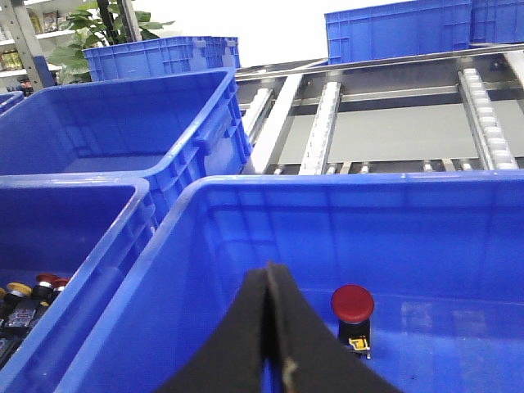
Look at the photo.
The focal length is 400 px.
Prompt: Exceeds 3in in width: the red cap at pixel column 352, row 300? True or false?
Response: false

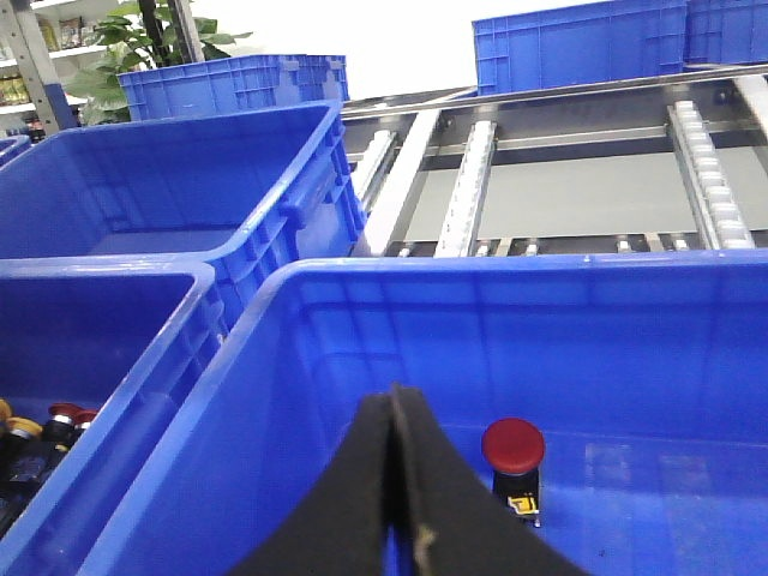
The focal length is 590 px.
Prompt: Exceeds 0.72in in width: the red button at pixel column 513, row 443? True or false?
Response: true

